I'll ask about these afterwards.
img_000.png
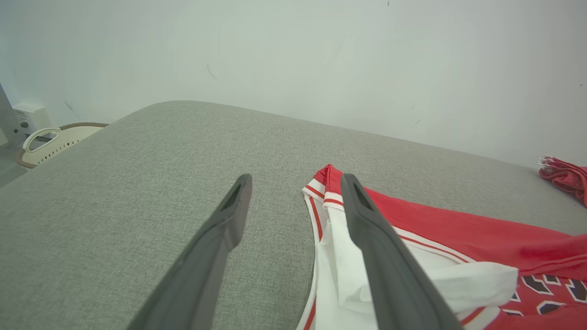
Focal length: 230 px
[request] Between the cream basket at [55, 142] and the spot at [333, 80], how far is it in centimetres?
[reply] 75 cm
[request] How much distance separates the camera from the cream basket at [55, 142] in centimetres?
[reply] 57 cm
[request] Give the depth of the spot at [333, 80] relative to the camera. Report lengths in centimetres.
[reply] 54 cm
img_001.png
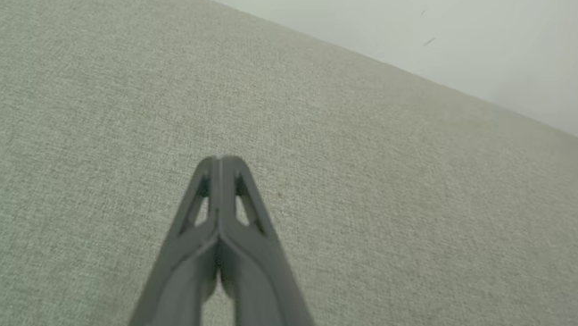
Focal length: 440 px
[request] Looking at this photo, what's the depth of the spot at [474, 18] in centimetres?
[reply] 62 cm
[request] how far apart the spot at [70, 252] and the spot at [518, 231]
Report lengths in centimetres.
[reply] 26 cm
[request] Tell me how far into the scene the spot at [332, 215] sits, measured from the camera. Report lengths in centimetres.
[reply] 23 cm
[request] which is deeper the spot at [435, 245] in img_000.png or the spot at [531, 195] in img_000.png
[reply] the spot at [531, 195] in img_000.png
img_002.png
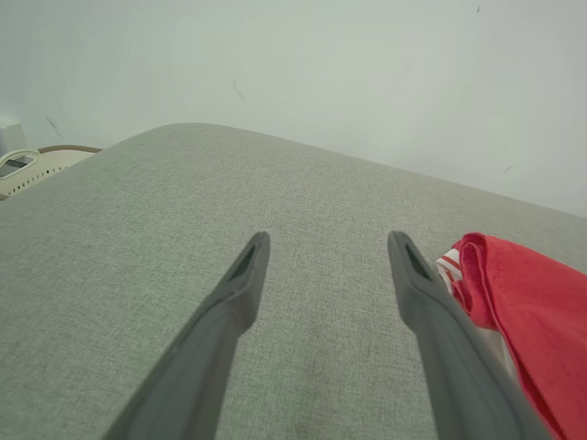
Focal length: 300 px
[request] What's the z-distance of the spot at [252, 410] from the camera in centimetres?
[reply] 15 cm
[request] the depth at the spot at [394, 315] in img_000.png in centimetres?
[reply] 5 cm
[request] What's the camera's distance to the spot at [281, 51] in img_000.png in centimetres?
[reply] 52 cm
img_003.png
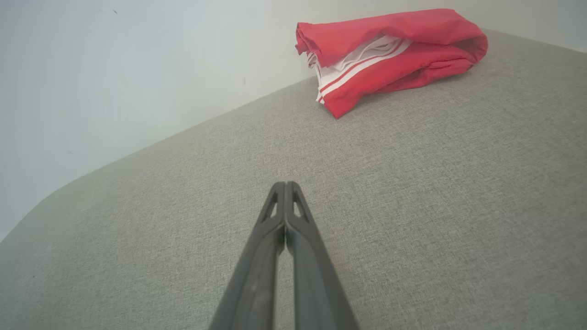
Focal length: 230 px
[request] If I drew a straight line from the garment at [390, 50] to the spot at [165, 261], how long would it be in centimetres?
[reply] 29 cm
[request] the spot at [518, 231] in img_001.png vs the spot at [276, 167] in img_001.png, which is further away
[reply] the spot at [518, 231] in img_001.png
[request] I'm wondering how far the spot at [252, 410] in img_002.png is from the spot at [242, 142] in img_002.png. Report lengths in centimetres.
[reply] 32 cm
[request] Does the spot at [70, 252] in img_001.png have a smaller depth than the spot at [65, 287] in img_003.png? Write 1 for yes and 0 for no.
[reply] 1
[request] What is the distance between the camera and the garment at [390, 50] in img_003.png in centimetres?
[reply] 23 cm
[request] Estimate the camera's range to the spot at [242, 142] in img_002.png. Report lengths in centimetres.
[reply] 40 cm
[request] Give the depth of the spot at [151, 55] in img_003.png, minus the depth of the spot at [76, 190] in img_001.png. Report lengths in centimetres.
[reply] 30 cm
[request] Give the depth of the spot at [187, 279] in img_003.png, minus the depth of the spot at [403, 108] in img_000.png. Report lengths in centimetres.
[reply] -40 cm
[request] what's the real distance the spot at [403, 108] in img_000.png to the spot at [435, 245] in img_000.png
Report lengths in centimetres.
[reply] 45 cm
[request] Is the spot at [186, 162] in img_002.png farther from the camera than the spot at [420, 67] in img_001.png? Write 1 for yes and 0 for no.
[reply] 0
